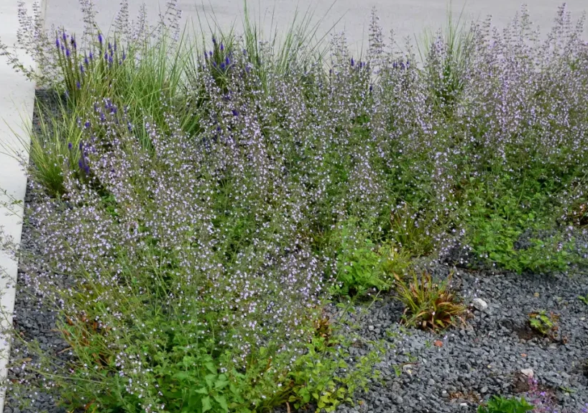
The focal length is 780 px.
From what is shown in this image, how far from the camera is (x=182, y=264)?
361 centimetres

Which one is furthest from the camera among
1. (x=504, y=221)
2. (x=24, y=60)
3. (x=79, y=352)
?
(x=24, y=60)

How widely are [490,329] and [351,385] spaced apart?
1.08 m

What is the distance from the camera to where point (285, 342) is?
3.58m

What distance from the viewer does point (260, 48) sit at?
6151 millimetres

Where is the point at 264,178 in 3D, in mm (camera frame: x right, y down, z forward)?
(-172, -160, 4513)

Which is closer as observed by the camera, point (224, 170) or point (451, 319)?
point (451, 319)

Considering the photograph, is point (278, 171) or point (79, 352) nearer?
point (79, 352)

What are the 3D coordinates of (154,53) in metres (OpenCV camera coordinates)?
(-1.11, -1.21, 6.23)

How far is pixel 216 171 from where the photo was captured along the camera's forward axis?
5.03 metres

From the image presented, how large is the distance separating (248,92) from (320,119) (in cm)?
68

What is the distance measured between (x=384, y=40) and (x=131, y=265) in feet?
19.9

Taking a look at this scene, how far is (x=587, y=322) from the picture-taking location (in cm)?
439

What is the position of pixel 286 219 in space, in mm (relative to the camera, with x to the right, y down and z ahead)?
(-40, 66, 4107)

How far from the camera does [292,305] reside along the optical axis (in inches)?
142

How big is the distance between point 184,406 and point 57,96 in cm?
367

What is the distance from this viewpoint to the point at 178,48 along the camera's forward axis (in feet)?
20.3

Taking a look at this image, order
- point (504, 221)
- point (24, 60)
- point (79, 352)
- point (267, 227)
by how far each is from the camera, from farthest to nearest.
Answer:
point (24, 60) → point (504, 221) → point (267, 227) → point (79, 352)

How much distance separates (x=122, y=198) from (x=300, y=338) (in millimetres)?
1220

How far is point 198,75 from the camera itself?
6134 millimetres

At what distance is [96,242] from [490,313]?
2.22 meters

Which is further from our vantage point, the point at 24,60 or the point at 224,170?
the point at 24,60

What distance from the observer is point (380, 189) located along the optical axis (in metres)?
4.81
